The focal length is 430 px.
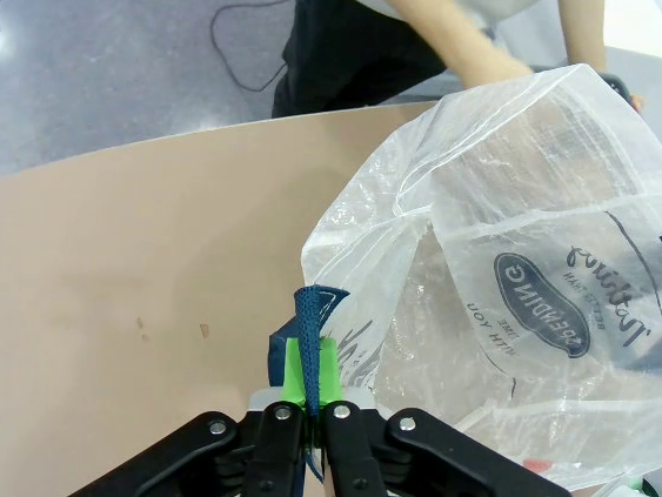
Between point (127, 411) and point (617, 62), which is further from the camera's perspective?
point (617, 62)

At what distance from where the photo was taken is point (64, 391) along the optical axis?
1.043ft

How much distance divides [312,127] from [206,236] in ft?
0.51

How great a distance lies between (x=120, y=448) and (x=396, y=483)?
328 mm

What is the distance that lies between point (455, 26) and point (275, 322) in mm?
338

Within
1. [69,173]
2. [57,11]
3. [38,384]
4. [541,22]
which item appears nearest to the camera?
[38,384]

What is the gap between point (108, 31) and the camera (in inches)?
48.80

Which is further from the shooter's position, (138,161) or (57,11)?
(57,11)

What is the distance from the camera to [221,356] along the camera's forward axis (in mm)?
366

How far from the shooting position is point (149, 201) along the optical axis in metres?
0.37

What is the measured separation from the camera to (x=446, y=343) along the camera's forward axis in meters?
0.42

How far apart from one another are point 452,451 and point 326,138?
1.245 feet

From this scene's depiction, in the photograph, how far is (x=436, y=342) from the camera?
419mm

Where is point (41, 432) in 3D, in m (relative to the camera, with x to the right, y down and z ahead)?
(-0.266, 0.172, 0.303)

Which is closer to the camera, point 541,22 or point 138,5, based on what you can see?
point 138,5

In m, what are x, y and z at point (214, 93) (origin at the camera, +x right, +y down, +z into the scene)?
(-0.384, -0.513, 1.311)

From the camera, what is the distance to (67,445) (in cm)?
30.9

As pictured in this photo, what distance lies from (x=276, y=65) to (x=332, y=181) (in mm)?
1142

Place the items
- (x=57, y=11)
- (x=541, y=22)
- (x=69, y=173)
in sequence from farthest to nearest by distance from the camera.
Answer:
(x=541, y=22) → (x=57, y=11) → (x=69, y=173)

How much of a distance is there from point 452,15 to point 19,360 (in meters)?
0.53

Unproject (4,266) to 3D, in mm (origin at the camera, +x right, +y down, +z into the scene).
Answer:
(-308, 18, 318)

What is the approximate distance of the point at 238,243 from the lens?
38.7 centimetres

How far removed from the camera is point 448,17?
373 millimetres
